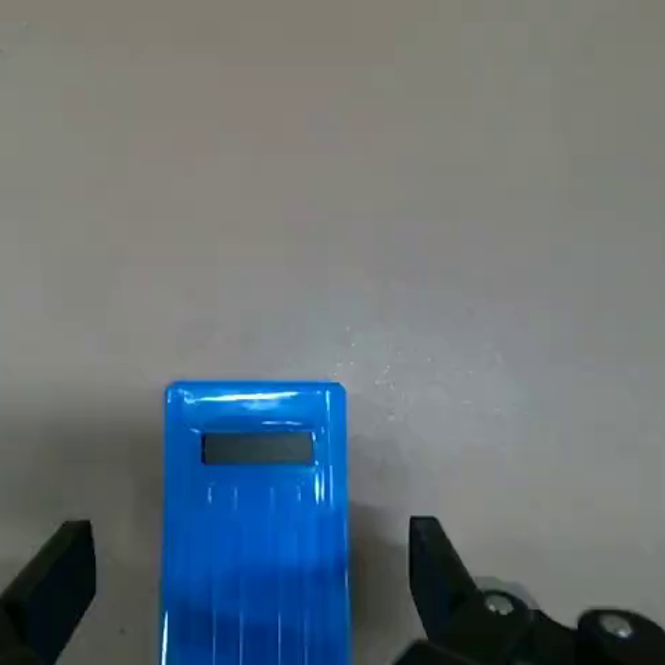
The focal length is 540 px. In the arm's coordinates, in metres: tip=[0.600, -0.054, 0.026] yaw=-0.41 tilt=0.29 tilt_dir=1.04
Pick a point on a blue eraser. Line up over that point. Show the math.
Blue eraser: pixel (256, 513)
Going straight down, the gripper lands at: (256, 522)
Error right in the image ≈ 0.001 m
Error up in the image ≈ 0.005 m
Image right, in the arm's axes = (cos(yaw), sin(yaw)) = (cos(-0.41), sin(-0.41)) = (0.917, -0.399)
Image up, in the arm's axes = (-sin(yaw), cos(yaw)) = (0.399, 0.917)
Move = error right · image right + error up · image up = 0.001 · (0.917, -0.399) + 0.005 · (0.399, 0.917) = (0.003, 0.004) m
New position = tip + move = (0.600, -0.054) + (0.003, 0.004) = (0.603, -0.050) m
Length of the move = √(0.003² + 0.004²) = 0.005 m
Lined up before the move (within 0.02 m)? 0.005 < 0.02, so yes
